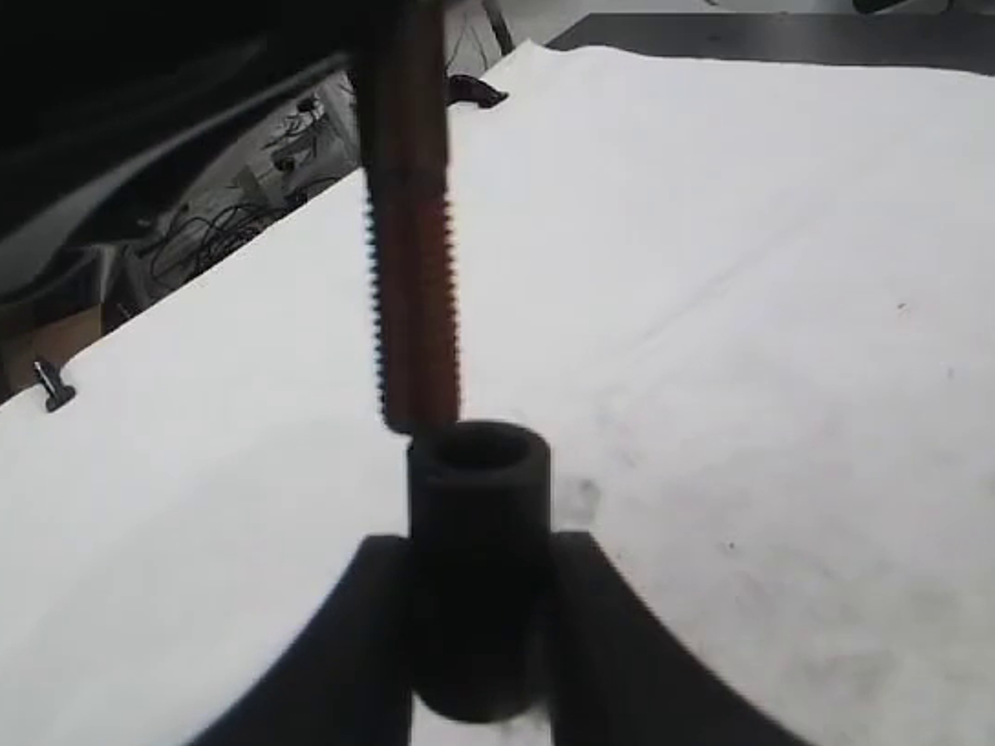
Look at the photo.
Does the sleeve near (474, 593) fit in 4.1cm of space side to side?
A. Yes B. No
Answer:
A
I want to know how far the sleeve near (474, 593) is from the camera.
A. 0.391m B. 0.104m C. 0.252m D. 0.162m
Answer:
B
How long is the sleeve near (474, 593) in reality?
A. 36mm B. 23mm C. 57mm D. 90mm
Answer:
A
